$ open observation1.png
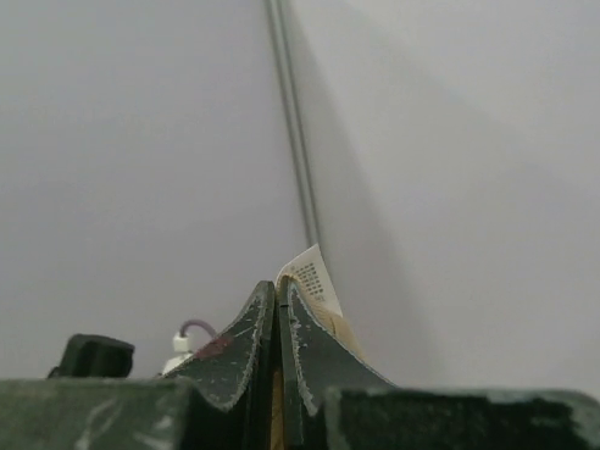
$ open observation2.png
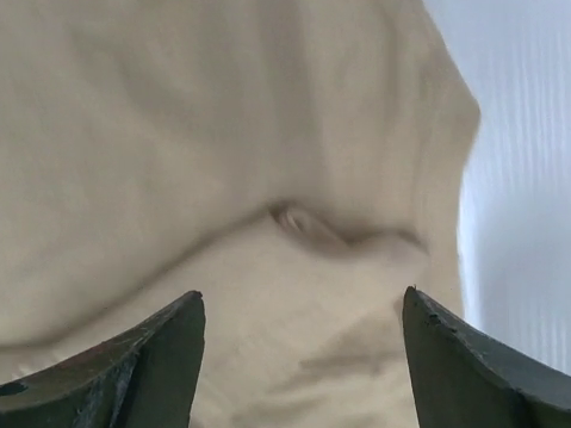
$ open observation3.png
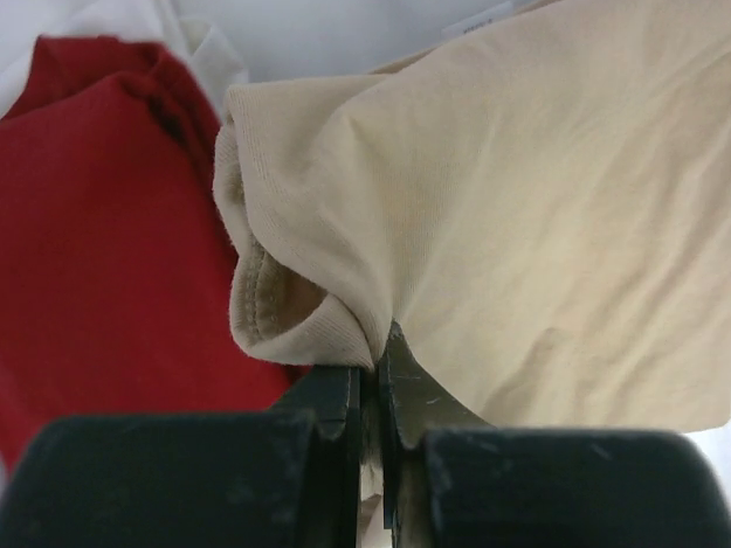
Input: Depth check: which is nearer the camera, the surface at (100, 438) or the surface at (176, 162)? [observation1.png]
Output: the surface at (100, 438)
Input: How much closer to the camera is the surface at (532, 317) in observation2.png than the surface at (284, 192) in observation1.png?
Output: 28.1 inches
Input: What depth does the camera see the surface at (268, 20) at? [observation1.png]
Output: 34.8 inches
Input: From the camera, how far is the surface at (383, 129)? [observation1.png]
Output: 30.9 inches
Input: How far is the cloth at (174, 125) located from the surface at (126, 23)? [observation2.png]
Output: 1.7 inches
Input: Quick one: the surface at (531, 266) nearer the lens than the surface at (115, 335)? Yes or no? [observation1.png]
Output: yes
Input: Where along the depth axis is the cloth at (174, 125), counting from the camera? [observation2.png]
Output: 8.3 inches
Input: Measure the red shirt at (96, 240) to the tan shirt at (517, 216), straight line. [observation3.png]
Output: 6.9 inches
